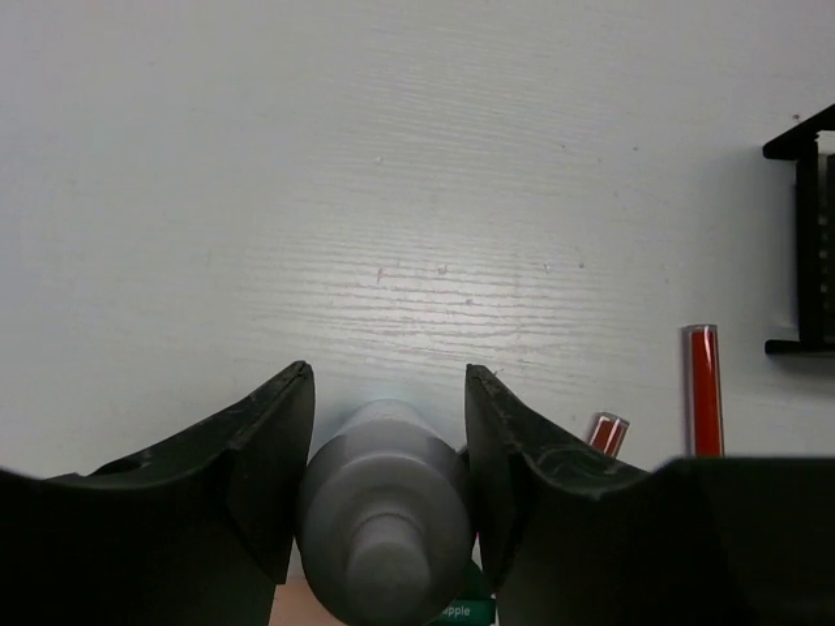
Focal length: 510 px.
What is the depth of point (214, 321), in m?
0.236
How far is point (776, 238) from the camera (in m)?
0.255
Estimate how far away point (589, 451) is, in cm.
8.3
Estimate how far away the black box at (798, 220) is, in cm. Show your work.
Actual span ≈ 10.8 cm
Endpoints: (798, 124), (798, 352)
Apparent span = 352 - 124 = 228 px
Distance = focal length × actual span / apparent span = 510 × 10.8 / 228 = 24.2 cm
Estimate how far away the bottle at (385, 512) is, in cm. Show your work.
Actual span ≈ 3.5 cm
Endpoints: (298, 512), (469, 512)
Apparent span = 469 - 298 = 171 px
Distance = focal length × actual span / apparent span = 510 × 3.5 / 171 = 10.4 cm
